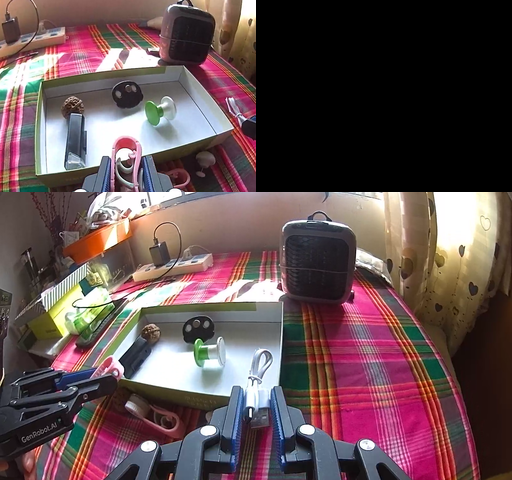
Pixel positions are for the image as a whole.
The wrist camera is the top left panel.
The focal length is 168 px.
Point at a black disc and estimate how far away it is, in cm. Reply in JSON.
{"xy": [127, 94], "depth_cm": 24.0}
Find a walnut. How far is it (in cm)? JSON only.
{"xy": [72, 106], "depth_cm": 20.4}
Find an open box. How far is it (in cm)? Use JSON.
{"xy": [40, 123], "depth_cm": 18.4}
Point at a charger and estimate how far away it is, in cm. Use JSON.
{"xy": [11, 30], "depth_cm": 31.7}
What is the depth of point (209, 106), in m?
0.234
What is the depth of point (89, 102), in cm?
24.5
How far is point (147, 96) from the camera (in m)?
0.265
